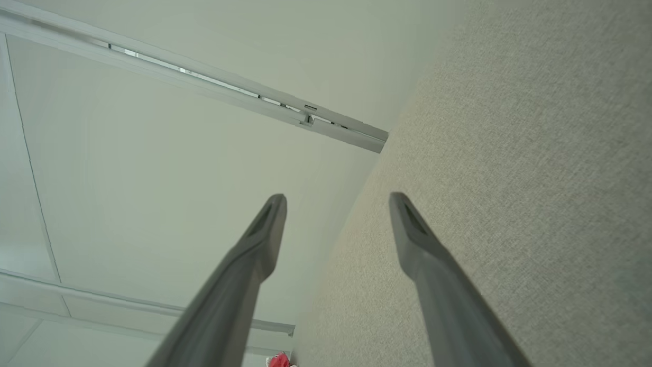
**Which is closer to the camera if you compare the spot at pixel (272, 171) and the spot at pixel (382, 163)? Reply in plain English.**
That would be the spot at pixel (382, 163).

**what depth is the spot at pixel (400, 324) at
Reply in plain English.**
26.4 centimeters or so.

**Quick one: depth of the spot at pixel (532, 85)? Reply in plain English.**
It's about 19.2 centimeters away.

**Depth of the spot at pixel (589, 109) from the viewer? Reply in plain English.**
It's roughly 14.9 centimeters from the lens.

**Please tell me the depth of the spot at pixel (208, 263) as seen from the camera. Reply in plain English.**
The spot at pixel (208, 263) sits about 101.2 centimeters away.

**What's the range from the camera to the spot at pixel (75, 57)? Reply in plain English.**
Its depth is about 61.5 centimeters.

